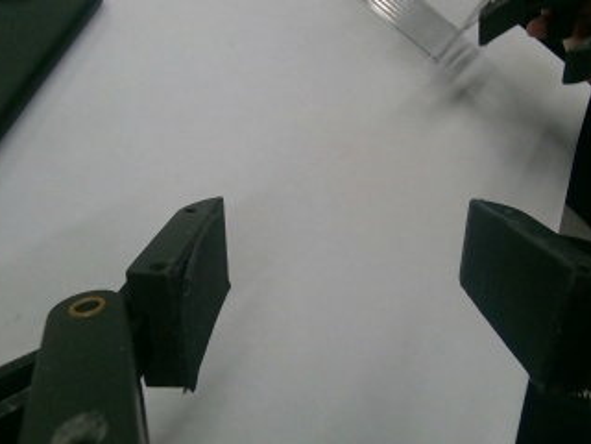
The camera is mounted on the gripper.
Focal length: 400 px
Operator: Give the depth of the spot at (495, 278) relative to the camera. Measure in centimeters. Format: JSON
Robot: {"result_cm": 8.9}
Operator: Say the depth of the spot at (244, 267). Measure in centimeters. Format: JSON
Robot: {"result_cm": 17.4}
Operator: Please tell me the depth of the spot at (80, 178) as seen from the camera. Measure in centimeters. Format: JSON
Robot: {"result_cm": 16.5}
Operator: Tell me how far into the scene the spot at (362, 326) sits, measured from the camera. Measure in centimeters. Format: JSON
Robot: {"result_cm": 18.2}
